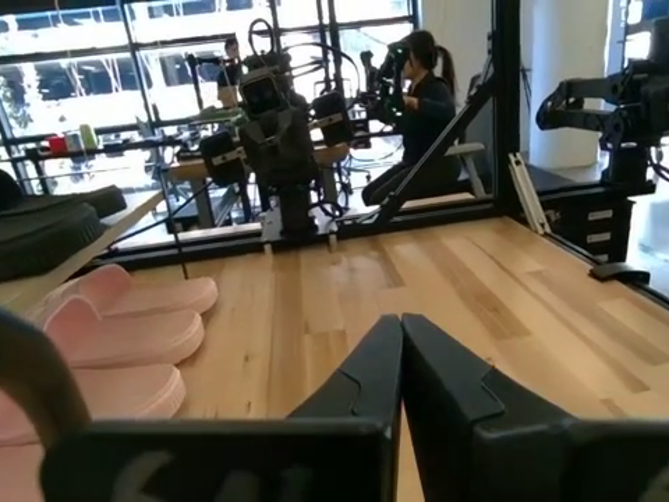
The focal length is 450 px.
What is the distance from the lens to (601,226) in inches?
31.38

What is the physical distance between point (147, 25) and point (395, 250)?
380.0 cm

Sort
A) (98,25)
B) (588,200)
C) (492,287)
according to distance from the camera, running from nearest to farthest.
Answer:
1. (492,287)
2. (588,200)
3. (98,25)

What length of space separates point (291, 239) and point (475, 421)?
69.5cm

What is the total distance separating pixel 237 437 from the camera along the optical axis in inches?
1.36

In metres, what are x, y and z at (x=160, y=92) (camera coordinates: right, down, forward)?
(-1.408, -1.288, 3.765)

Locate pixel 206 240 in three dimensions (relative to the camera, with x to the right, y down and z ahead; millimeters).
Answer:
(-223, -18, 808)

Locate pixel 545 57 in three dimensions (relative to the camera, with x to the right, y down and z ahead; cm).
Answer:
(172.8, -157.7, 358.2)

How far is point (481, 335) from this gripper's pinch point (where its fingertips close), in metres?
0.359

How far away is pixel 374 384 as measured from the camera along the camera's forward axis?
0.068 meters

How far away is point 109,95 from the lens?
3.785m

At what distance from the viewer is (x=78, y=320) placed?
53.8 cm

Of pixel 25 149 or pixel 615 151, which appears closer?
pixel 615 151

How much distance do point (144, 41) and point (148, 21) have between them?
152 mm

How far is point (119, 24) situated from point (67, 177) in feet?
4.327

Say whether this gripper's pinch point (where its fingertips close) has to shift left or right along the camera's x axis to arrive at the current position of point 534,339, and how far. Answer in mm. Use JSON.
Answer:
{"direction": "right", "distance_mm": 175}

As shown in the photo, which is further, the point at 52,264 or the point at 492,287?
the point at 492,287

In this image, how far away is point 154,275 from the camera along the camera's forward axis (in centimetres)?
71.9

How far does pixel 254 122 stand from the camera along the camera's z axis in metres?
0.567

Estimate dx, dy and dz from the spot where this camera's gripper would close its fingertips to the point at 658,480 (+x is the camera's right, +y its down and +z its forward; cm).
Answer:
(0.9, -0.2, -7.4)

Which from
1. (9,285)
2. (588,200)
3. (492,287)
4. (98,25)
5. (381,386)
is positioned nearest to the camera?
(381,386)

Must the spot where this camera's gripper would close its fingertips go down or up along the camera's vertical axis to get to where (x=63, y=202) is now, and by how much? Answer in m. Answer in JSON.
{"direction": "up", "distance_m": 0.060}

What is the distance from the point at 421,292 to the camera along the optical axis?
54.5 cm

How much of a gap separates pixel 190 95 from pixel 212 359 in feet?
12.241

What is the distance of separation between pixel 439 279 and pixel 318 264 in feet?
0.616

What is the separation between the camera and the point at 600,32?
344.8cm

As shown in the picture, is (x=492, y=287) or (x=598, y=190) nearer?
(x=492, y=287)
